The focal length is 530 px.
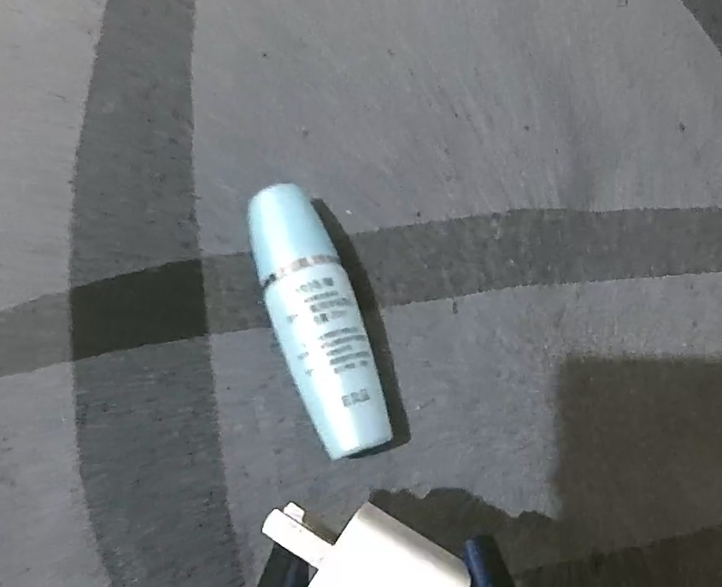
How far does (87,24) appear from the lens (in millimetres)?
229

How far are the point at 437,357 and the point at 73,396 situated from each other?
12.5cm

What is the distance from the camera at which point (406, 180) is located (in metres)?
0.18

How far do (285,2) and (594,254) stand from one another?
0.17 meters

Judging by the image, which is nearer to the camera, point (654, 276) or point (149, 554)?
point (149, 554)

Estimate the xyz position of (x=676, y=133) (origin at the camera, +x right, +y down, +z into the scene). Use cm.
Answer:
(12.5, -7.3, 18.2)

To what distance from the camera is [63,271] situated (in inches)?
7.02

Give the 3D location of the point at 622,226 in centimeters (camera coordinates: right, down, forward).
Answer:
(9.1, -2.8, 17.0)

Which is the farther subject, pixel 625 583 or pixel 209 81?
pixel 209 81

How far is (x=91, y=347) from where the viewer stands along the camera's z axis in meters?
0.17

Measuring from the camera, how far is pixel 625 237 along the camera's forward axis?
169 millimetres

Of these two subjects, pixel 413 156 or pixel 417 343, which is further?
pixel 413 156

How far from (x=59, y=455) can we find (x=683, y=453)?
0.21 m

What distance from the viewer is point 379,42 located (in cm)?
20.4

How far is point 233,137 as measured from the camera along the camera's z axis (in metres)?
0.19

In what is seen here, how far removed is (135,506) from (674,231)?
0.21 meters

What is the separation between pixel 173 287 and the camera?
0.565 ft

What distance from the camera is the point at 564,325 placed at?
0.526 ft

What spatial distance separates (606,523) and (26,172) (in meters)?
0.27

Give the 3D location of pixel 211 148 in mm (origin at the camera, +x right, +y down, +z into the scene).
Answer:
(-56, -57, 190)

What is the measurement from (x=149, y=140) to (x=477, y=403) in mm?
159
